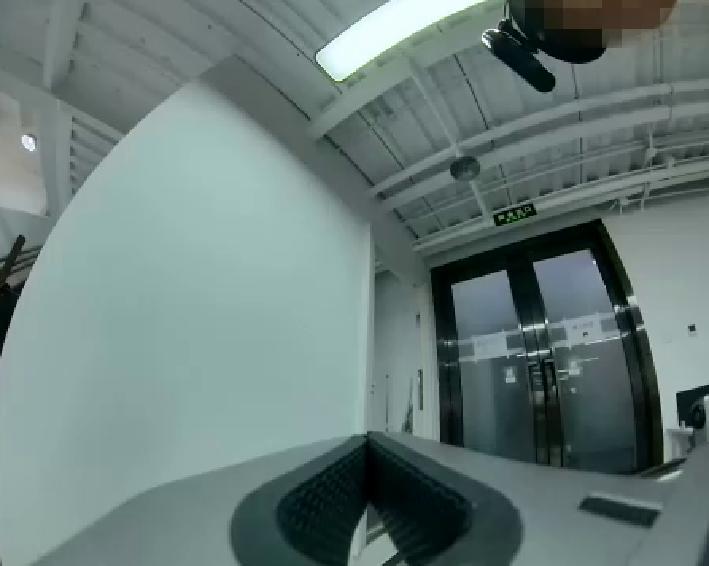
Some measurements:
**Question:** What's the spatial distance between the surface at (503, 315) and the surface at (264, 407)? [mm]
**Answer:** About 2188 millimetres.

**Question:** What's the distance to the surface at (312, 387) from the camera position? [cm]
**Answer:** About 100.5 centimetres.

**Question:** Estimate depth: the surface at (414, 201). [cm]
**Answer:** About 204.4 centimetres.

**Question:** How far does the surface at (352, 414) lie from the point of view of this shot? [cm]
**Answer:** About 113.5 centimetres.

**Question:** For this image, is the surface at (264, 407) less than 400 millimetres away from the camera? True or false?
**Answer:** False.

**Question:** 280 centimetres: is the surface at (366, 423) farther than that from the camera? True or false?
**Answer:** False.

